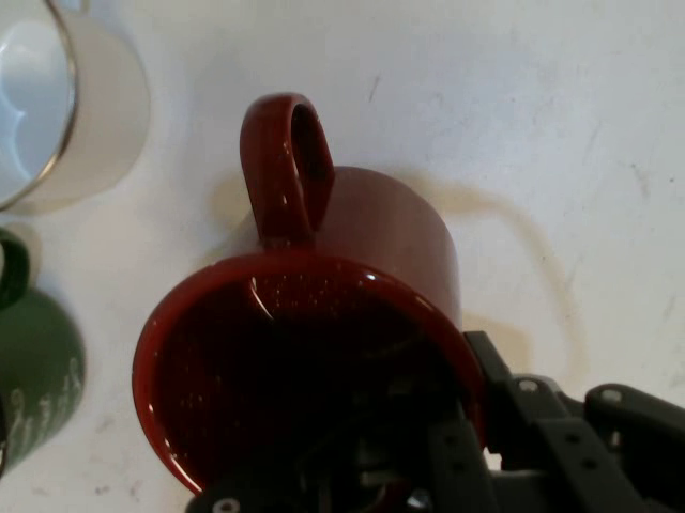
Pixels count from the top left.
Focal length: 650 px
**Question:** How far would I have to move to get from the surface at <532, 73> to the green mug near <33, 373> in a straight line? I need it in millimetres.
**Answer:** Around 234 millimeters.

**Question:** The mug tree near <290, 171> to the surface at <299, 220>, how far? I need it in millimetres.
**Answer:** I'd need a view that shows the mug tree, and this one doesn't.

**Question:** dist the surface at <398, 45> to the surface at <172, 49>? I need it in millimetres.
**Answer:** 97 millimeters

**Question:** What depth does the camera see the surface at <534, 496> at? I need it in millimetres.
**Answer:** Around 105 millimeters.

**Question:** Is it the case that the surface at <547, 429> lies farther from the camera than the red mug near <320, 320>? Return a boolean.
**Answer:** false

